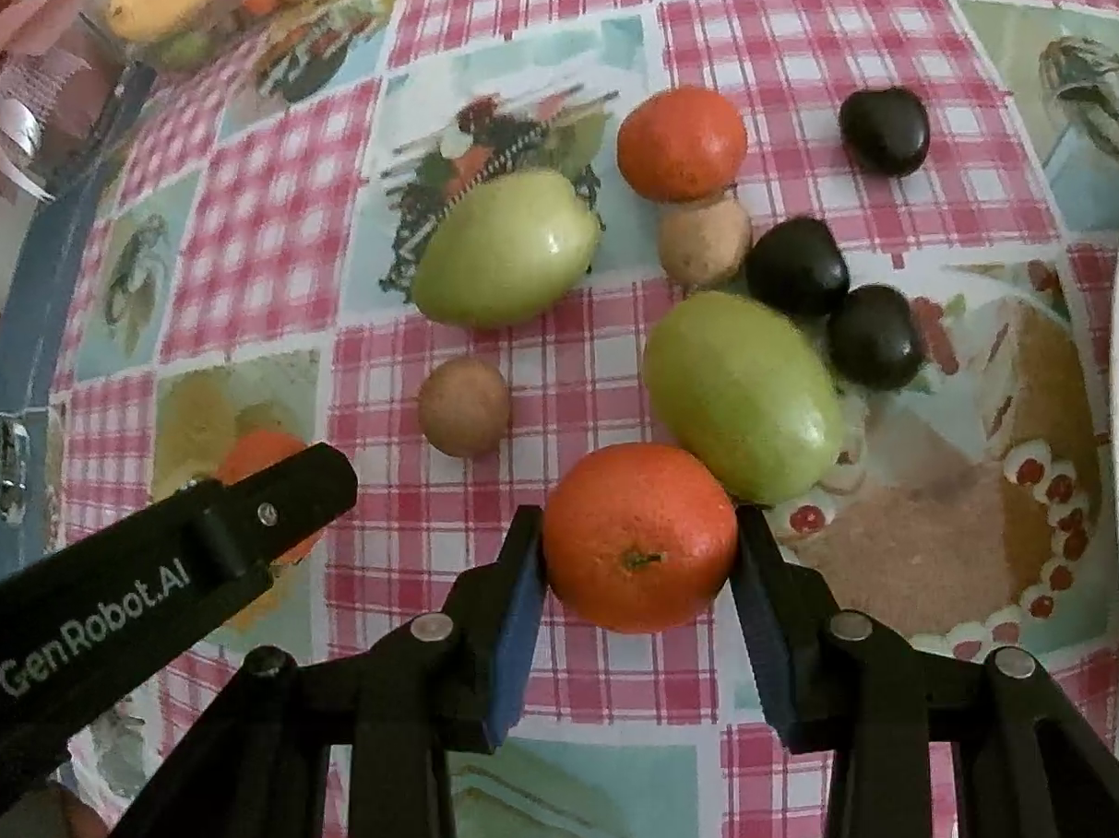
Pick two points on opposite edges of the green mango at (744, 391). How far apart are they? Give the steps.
Real size ≈ 4.9 cm
Edges: (666, 313), (824, 471)
Size in pixels = √((824 - 666)² + (471 - 313)²) = 223 px
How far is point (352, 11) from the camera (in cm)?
23.3
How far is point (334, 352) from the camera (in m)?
0.18
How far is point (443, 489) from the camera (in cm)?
15.6
